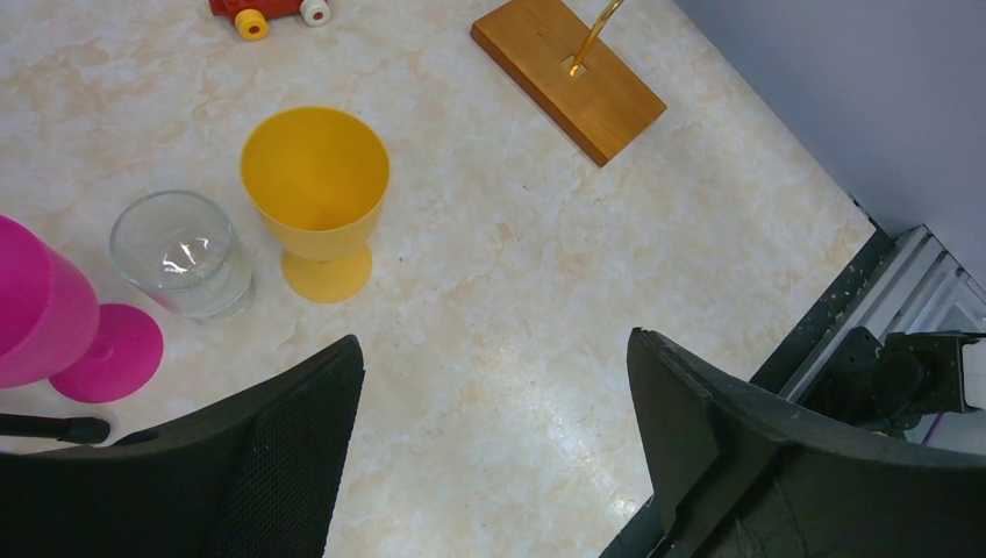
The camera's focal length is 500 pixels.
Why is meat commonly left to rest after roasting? Resting allows the juices to settle and redistribute, so that less liquid is lost when the meat is carved.
Checking alignment with the yellow goblet at 315,187: does the arm go left or right? left
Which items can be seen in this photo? In view are a yellow goblet, a pink goblet, a clear drinking glass, a red wheeled toy, a wooden block with a gold-coloured rod, and dark gripper fingers on or above a pale marbled surface.
How far does the TCP still need to travel forward to reach the level of the yellow goblet at 315,187? 0.203 m
What about the pink goblet at 47,326, within 0.4 m of the jaw tips? (Y/N) Y
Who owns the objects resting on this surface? The photo does not show who owns these objects, so I cannot tell.
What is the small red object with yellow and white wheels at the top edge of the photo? It appears to be a toy vehicle, only partly in view.
